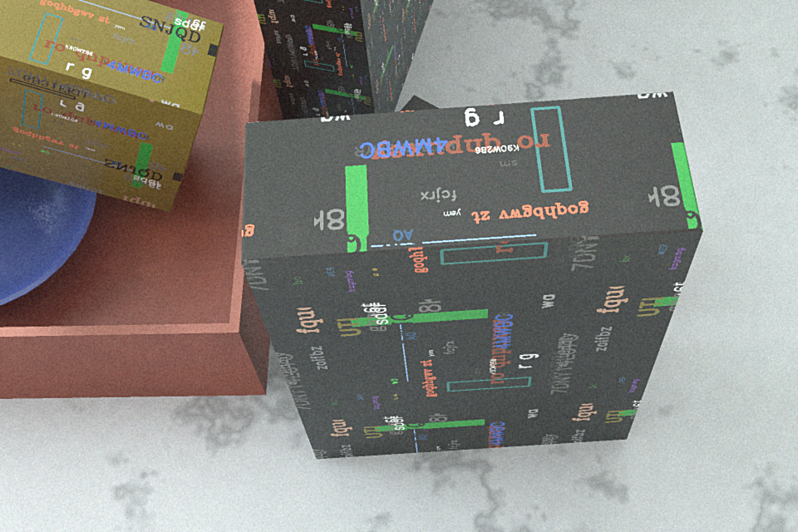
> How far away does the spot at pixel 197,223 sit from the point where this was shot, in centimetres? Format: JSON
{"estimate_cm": 60.4}
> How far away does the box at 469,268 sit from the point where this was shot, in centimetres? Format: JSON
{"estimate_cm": 37.1}
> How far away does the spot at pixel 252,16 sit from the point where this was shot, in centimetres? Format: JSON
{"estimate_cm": 67.6}
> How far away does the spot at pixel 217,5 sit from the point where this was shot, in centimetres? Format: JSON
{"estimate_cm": 68.3}
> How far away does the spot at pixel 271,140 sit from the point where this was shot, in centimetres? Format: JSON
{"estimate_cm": 38.3}
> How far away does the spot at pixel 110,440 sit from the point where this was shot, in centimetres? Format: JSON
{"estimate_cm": 54.7}
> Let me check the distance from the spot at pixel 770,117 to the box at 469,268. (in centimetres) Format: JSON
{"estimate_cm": 32.5}
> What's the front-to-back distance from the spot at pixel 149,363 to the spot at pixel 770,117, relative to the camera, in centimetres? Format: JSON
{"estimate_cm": 9.9}
